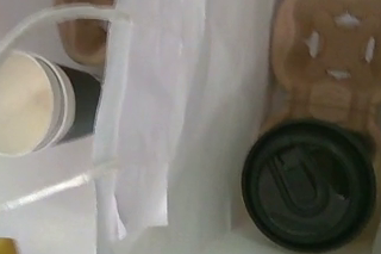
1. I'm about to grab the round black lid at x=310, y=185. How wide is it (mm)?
87 mm wide.
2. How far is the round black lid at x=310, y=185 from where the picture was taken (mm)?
301 mm from the camera.
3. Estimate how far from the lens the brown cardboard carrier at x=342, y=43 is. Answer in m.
Roughly 0.406 m.
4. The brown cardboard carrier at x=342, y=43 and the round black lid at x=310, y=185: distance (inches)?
approx 6.2 in
